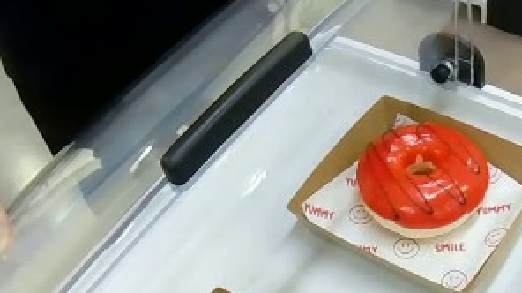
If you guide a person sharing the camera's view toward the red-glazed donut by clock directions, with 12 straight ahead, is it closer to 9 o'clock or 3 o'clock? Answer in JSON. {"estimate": "3 o'clock"}
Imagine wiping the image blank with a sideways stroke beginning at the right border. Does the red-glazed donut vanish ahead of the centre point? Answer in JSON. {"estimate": "yes"}
